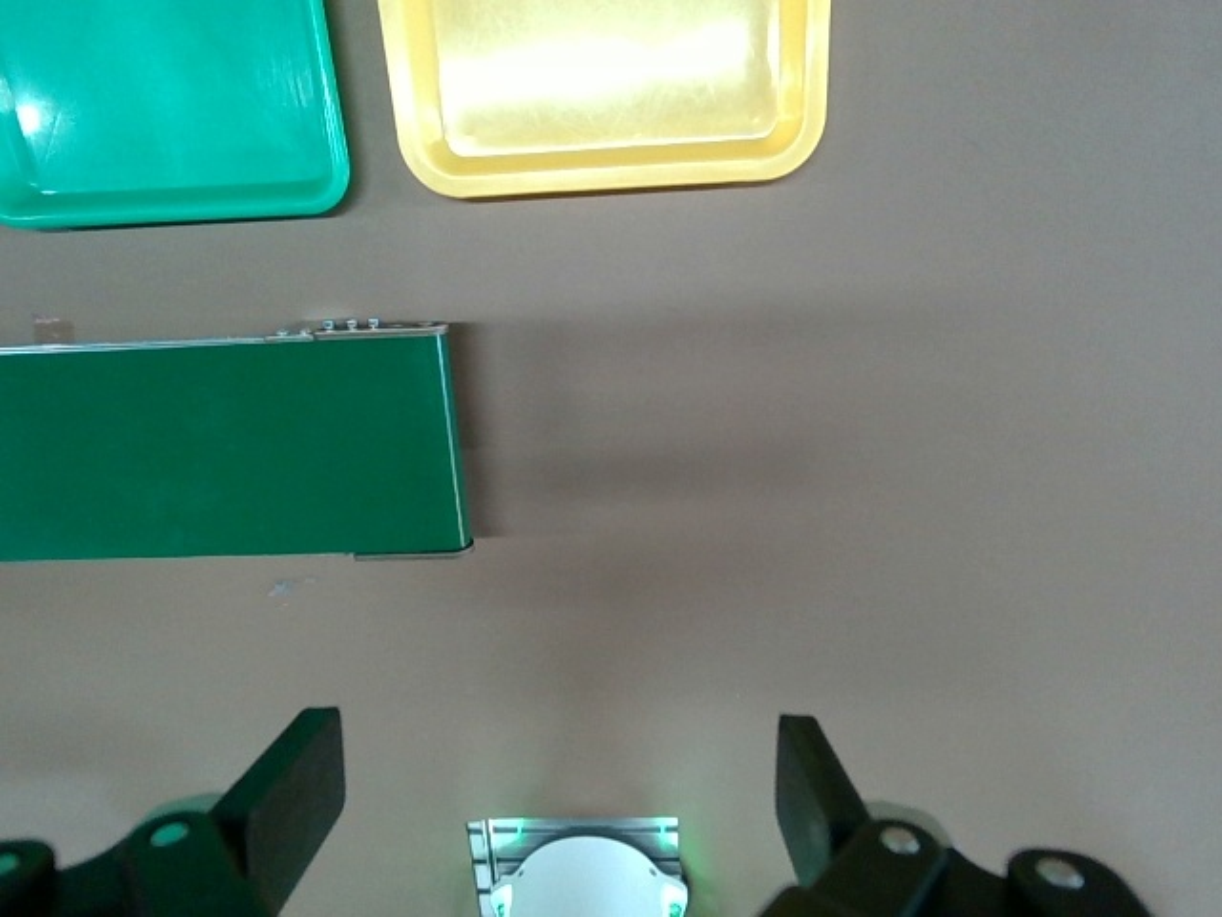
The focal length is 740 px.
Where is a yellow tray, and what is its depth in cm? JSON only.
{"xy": [524, 96], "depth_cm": 47.2}
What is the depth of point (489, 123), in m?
0.478
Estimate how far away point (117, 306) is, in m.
0.529
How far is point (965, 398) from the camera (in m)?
0.535
